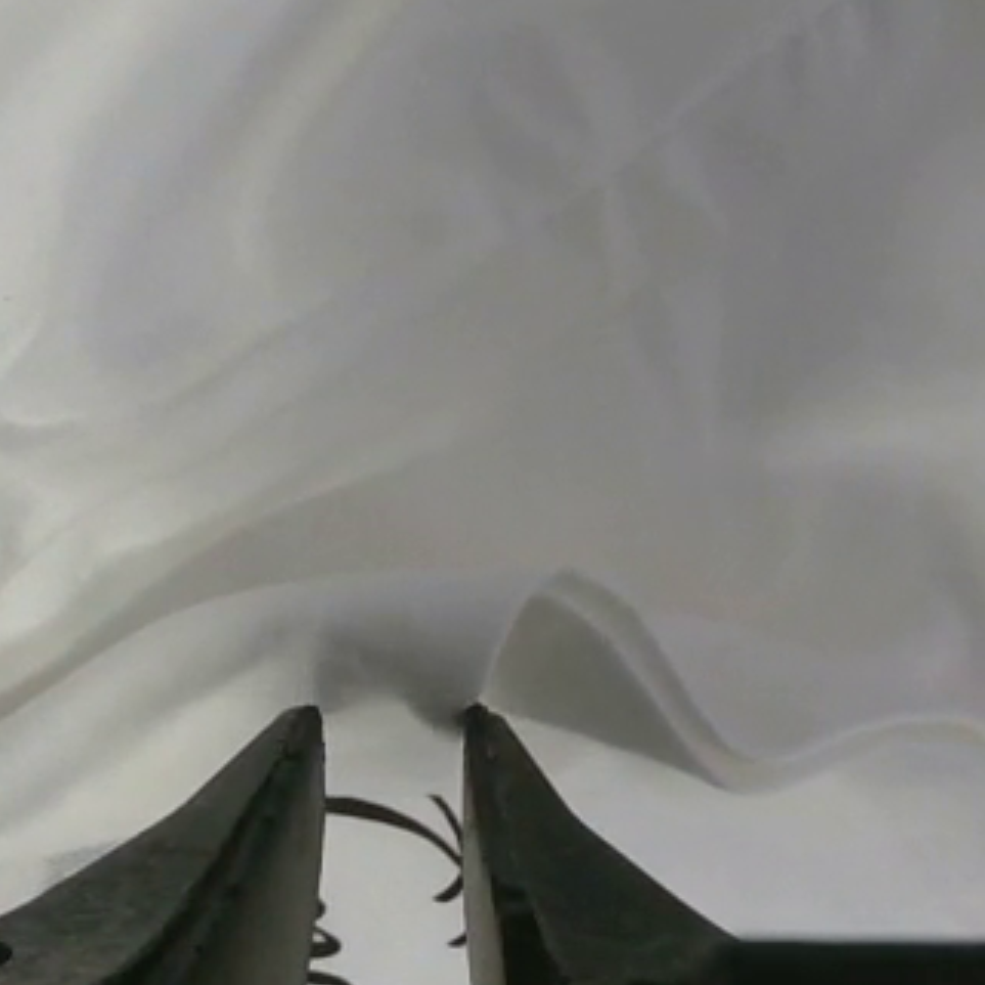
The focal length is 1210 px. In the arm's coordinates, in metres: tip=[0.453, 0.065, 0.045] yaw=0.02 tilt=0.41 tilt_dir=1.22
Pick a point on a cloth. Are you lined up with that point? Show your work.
Cloth: pixel (50, 320)
Going straight down, the gripper lands at: (369, 636)
Error right in the image: about -0.037 m
Error up in the image: about 0.047 m
Image right, in the arm's axes = (cos(yaw), sin(yaw)) = (cos(0.02), sin(0.02)) = (1.000, 0.020)
Image up, in the arm's axes = (-sin(yaw), cos(yaw)) = (-0.020, 1.000)
Move = error right * image right + error up * image up = -0.037 * (1.000, 0.020) + 0.047 * (-0.020, 1.000) = (-0.038, 0.046) m
Target = tip + move = (0.453, 0.065) + (-0.038, 0.046) = (0.415, 0.111) m
Length of the move = sqrt((-0.038)^2 + 0.046^2) = 0.060 m
Lined up (within 0.02 m)? 0.060 >= 0.02, so no
